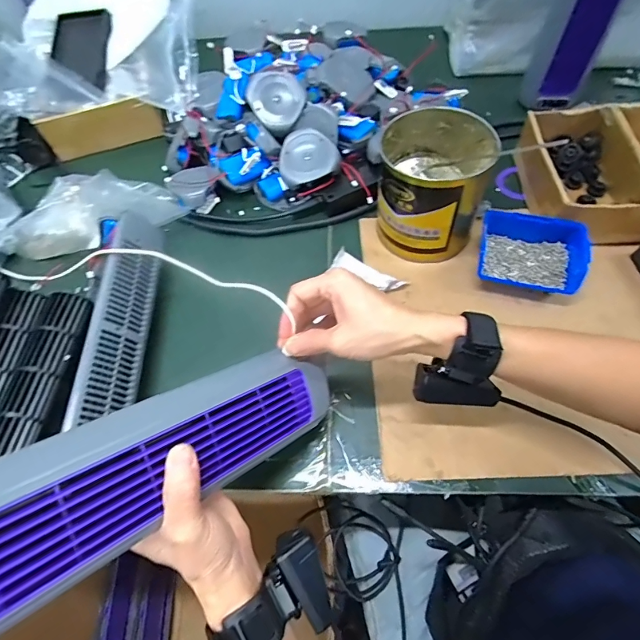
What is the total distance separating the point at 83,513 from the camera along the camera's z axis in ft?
0.771

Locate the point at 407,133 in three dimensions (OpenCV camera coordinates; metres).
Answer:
(0.100, -0.215, 0.476)

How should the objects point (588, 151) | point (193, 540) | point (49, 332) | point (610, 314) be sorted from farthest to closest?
point (588, 151) > point (610, 314) > point (49, 332) > point (193, 540)

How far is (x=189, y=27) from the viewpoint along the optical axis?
0.603 m

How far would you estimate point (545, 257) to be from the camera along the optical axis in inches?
19.17

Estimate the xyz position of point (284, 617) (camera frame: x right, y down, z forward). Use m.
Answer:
(-0.026, 0.221, 0.307)

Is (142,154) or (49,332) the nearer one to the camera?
(49,332)

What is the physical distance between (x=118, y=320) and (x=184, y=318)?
3.17 inches

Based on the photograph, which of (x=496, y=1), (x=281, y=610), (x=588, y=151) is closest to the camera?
(x=281, y=610)

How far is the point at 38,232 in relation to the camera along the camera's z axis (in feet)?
1.738

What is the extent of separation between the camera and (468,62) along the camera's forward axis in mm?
680

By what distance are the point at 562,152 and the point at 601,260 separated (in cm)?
16.2

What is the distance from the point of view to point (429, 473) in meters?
0.394

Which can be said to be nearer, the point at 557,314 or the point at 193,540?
the point at 193,540

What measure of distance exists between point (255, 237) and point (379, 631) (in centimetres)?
51.3

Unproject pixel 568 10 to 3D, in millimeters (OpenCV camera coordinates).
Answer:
(311, -386, 517)

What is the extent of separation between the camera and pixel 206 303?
501 millimetres

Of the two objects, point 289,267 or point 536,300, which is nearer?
point 536,300

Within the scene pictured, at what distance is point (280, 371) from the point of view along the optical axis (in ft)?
1.198

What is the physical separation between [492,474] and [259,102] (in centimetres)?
51.6

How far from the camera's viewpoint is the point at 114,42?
61.1 centimetres

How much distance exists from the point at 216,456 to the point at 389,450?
0.179 m

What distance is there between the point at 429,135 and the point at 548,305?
0.792ft
